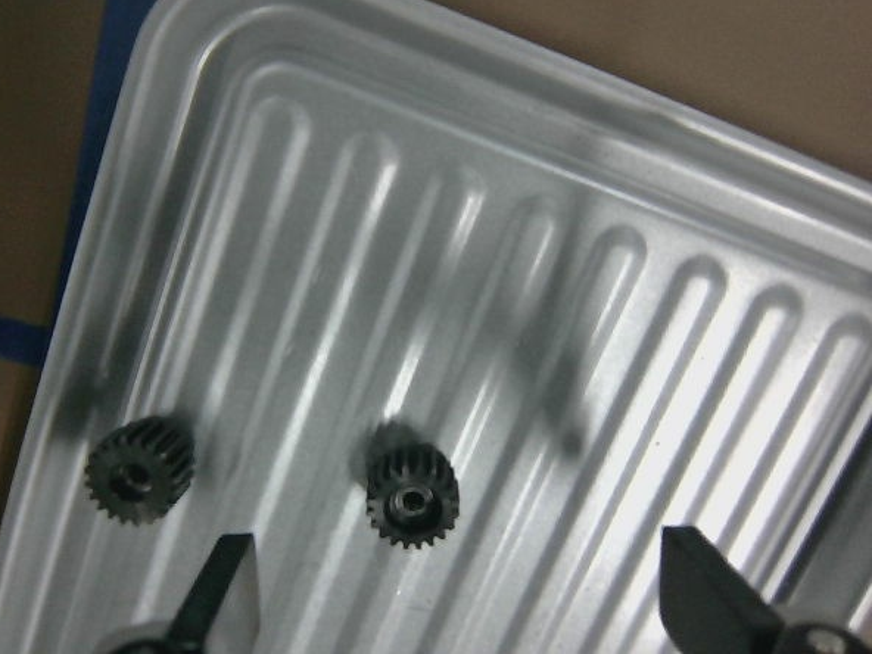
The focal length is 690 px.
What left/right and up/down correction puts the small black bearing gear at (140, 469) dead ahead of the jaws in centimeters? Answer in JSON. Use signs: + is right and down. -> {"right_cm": -7.1, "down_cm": -2.0}
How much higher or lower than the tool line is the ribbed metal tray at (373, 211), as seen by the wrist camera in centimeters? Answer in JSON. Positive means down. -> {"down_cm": -7.8}
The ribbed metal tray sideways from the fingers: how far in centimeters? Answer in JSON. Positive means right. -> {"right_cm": -1.9}
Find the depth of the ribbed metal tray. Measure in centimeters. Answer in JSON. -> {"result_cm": 15.5}
